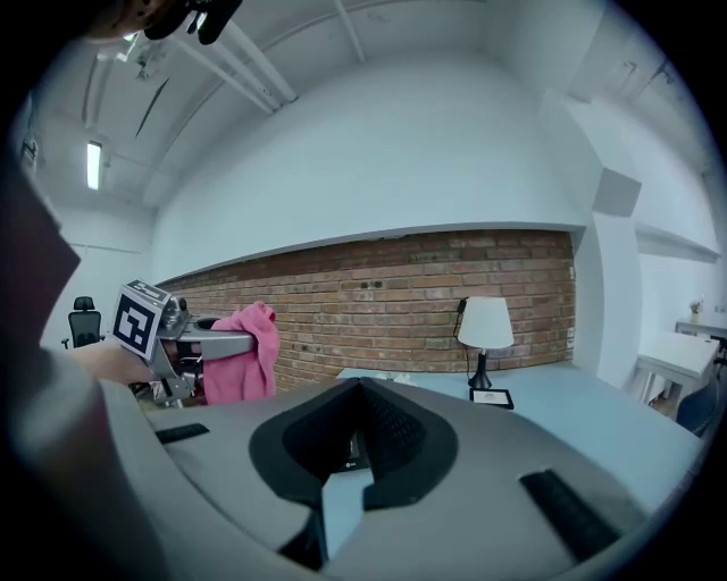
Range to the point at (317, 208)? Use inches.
Roughly 30.7 in from the viewpoint.
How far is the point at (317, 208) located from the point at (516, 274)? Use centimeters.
Looks like 99.1 cm.
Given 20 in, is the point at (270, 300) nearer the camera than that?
No
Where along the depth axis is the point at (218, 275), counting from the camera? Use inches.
48.6 in.
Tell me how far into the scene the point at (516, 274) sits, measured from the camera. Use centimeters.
That's 63.2 cm.
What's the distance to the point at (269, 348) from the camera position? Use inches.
Depth: 7.8 in.
